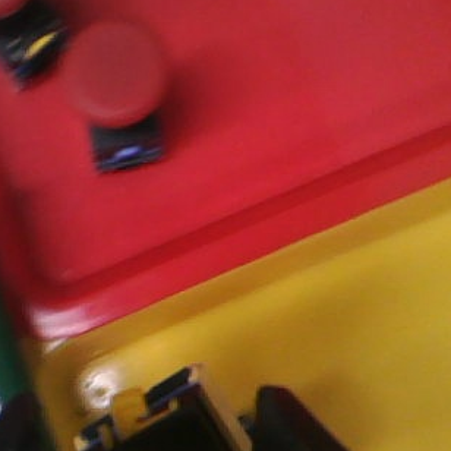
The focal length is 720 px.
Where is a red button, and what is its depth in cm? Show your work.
Pixel: (114, 63)
Edges: (103, 22), (128, 124)
Span in pixels = sqrt((128 - 103)**2 + (124 - 22)**2) = 105 px
True span ~ 3.7 cm
Distance from the camera = focal length * true span / span in pixels = 720 * 3.7 / 105 = 25.4 cm
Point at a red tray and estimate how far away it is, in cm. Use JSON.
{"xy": [359, 59], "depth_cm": 32.8}
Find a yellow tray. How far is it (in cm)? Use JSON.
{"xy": [444, 325], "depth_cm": 31.3}
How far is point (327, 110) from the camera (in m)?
0.32
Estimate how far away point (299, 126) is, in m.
0.32
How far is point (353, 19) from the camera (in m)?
0.33
